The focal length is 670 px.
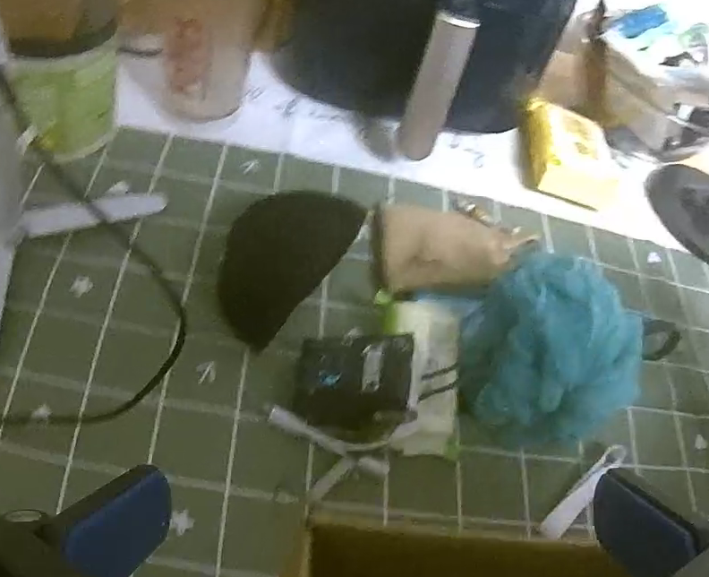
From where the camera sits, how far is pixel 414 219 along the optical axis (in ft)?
1.72

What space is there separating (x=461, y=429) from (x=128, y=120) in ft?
1.23

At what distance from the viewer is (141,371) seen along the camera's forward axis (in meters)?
0.41

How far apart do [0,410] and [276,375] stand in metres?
0.18

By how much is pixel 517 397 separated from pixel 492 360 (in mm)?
28

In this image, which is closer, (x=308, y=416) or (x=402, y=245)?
(x=308, y=416)

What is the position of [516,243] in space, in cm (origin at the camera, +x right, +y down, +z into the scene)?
(13.2, -3.7, 53.0)

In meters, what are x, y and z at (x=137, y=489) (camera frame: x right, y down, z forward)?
(-0.041, 0.037, 0.116)

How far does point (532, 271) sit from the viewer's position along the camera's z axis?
40.2 cm

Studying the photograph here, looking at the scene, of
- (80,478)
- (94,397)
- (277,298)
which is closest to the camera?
(80,478)

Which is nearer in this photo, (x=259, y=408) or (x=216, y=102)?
(x=259, y=408)

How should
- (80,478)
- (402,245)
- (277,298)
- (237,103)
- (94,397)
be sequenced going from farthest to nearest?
(237,103) → (402,245) → (277,298) → (94,397) → (80,478)

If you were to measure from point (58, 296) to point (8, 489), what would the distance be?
13.9 centimetres

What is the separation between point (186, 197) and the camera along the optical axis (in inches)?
19.84

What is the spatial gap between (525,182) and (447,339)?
24.5cm

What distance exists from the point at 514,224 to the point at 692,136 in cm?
25.4

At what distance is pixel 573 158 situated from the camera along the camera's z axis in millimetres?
600

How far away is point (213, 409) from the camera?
0.40 metres

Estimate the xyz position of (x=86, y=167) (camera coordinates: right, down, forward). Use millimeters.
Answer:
(-215, -99, 499)

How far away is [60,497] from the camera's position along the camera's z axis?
1.131 feet

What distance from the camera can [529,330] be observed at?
1.273 feet

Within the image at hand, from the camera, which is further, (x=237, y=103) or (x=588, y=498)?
(x=237, y=103)

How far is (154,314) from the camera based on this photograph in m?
0.43
